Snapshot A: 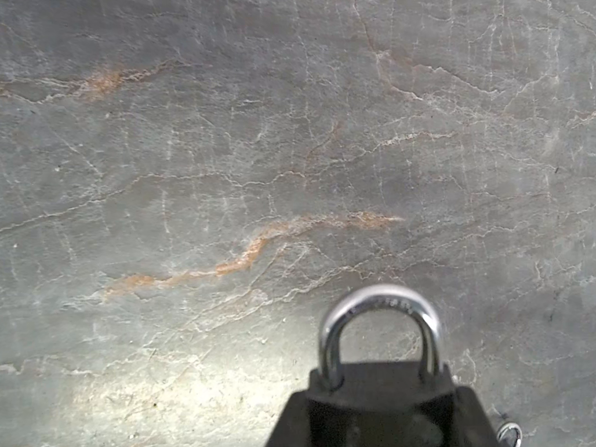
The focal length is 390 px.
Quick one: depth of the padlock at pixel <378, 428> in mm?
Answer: About 81 millimeters.
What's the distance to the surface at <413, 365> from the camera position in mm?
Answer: About 89 millimeters.
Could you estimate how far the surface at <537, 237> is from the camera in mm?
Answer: About 285 millimeters.
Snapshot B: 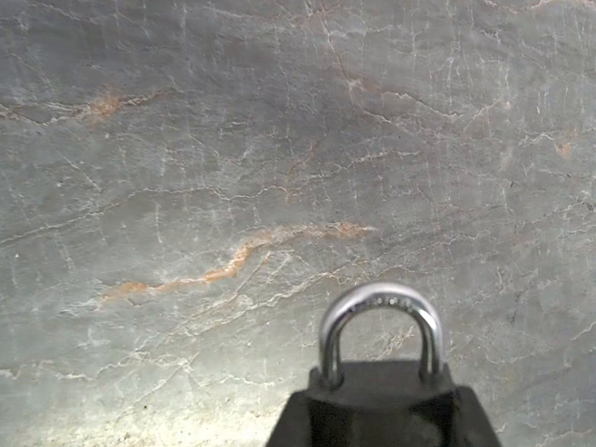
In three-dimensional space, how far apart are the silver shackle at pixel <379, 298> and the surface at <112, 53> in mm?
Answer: About 234 millimeters.
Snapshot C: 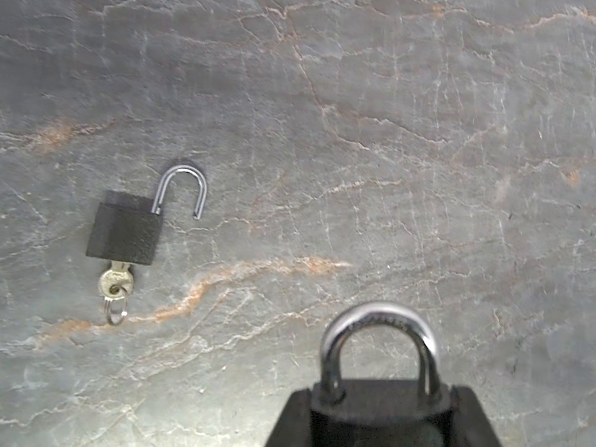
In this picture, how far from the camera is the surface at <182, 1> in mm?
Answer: About 258 millimeters.
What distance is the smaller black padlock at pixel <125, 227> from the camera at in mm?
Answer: About 240 millimeters.
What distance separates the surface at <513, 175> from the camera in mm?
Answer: About 298 millimeters.
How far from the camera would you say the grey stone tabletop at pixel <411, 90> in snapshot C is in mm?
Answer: About 283 millimeters.
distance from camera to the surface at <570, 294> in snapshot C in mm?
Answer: About 307 millimeters.
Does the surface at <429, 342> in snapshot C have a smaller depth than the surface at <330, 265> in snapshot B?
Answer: Yes.
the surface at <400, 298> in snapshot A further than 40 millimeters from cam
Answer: Yes.
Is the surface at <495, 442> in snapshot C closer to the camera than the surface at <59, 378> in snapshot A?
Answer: Yes.
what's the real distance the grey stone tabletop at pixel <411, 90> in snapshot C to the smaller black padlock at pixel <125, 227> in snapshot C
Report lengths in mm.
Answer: About 209 millimeters.
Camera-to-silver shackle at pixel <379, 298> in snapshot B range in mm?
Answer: About 79 millimeters.
